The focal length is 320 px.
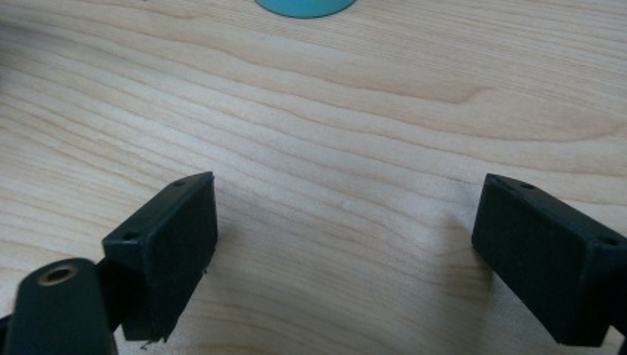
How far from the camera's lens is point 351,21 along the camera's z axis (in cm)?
14.9

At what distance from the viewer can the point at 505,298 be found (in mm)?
93

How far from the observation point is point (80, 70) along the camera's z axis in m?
0.137

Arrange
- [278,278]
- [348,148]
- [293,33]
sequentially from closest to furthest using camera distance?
[278,278] → [348,148] → [293,33]

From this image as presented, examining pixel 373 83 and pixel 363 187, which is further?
pixel 373 83

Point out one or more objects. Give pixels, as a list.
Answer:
- teal cup [305,5]

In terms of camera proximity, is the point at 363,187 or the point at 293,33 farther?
the point at 293,33

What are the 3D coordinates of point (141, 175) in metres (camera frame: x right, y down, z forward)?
(-0.061, -0.001, 0.113)

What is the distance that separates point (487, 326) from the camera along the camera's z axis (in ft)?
0.295

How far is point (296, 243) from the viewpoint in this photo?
0.102 m

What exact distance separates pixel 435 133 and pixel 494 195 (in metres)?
0.044

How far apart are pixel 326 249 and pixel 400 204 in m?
0.029

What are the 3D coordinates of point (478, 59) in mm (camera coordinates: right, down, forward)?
(71, -50, 137)

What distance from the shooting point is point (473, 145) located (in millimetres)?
118

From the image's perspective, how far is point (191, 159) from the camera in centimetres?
11.6

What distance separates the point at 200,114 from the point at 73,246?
0.201ft

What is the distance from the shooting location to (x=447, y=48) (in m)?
0.141
